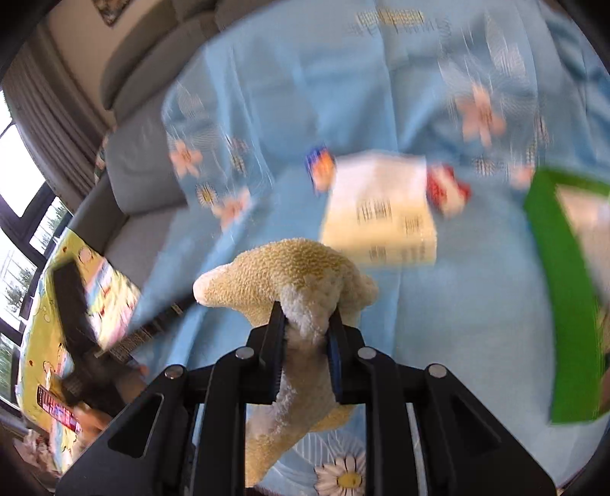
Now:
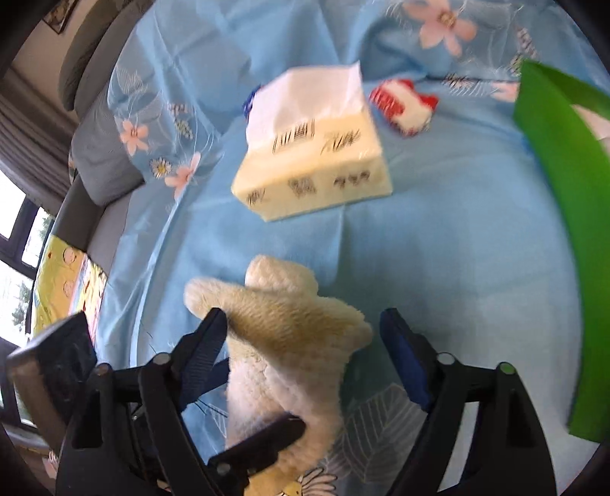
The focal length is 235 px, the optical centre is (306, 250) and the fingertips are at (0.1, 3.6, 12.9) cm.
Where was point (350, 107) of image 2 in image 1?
[416, 197]
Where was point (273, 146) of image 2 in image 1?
[357, 216]
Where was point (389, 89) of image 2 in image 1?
[437, 178]
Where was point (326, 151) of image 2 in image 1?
[400, 230]
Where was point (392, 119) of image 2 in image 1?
[437, 204]
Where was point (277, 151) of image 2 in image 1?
[361, 221]
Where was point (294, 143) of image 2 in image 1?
[376, 219]
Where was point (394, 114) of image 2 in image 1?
[438, 199]
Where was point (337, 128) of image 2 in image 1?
[407, 213]
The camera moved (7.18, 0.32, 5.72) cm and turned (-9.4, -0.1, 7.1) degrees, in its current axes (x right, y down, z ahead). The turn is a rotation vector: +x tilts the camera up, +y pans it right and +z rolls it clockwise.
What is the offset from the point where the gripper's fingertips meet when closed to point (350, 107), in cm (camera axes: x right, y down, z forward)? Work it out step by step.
Match in image 1: (416, 197)
Lens distortion: too large to triangulate
Depth ~ 15.2 cm
Right of the camera ~ 3.4 cm
Down from the camera ~ -10.8 cm
From the fingertips = (right, down, depth) - fingertips = (3.4, -10.8, 15.2) - (0.1, 3.6, 12.9) = (3.3, -14.4, 2.3) cm
Between the fingers? no
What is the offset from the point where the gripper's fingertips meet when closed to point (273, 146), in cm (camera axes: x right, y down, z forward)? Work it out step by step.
Match in image 1: (357, 216)
Lens distortion: small
Corrected for the turn = (357, 216) rotated by (9.4, 0.1, -7.1) degrees = (352, 169)
Parallax in x = 352 - 273 = 79 px
Pixels from centre = 352 - 306 = 46 px
Depth = (focal length * move right - pixels from centre * move ahead) / parallax = (235 * 7.18 - 46 * 5.72) / 79 = (1687.3 - 263.12) / 79 = 1424.18 / 79 = 18.0 cm
Right of the camera ~ -2.8 cm
Down from the camera ~ -8.6 cm
From the fingertips = (right, down, depth) - fingertips = (-2.8, -8.6, 18.0) - (0.1, 3.6, 12.9) = (-2.9, -12.2, 5.1) cm
Between the fingers? no
